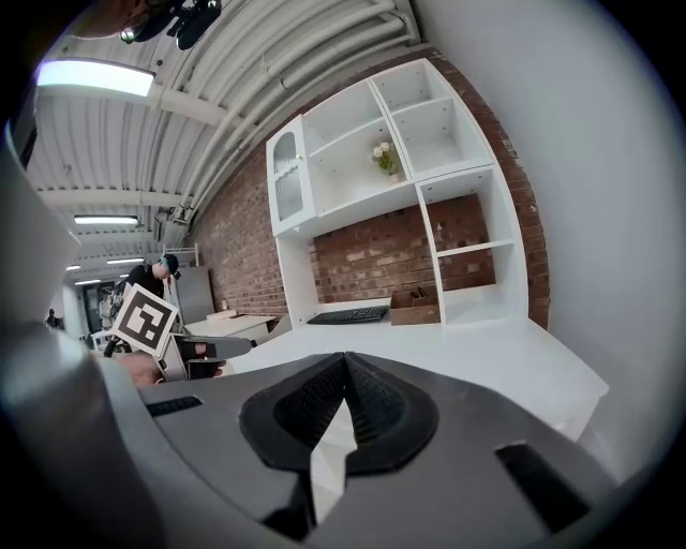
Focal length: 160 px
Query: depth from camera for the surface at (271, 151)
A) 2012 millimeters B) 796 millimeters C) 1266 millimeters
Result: B) 796 millimeters
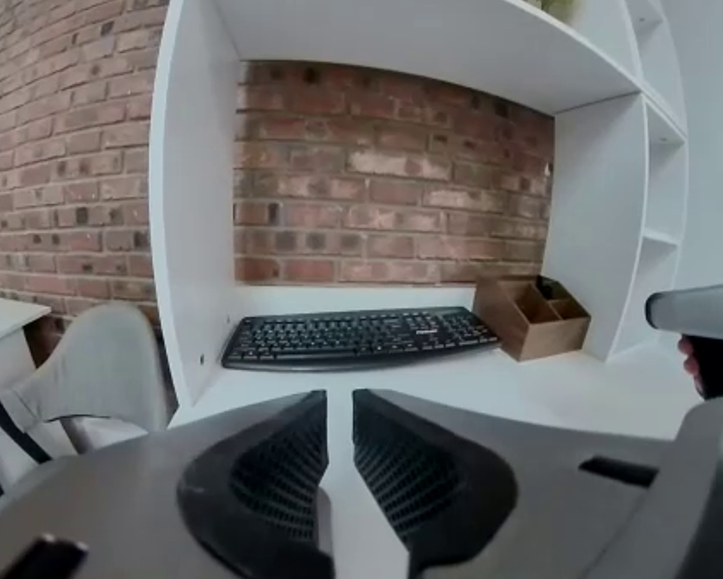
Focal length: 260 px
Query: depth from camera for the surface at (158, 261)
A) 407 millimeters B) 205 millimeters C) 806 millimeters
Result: B) 205 millimeters
